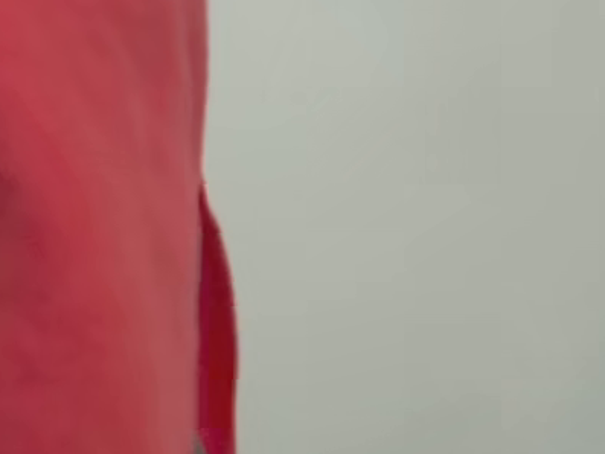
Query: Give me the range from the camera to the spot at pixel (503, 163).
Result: Roughly 75.2 centimetres from the viewpoint.
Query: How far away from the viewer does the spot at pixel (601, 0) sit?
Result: About 78.9 centimetres from the camera.
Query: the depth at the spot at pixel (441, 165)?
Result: The depth is 71.6 centimetres.
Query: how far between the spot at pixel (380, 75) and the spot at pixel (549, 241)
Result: That's roughly 25.0 centimetres.
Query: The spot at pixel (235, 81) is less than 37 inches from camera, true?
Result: Yes.
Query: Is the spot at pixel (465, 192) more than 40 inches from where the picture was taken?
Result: No.
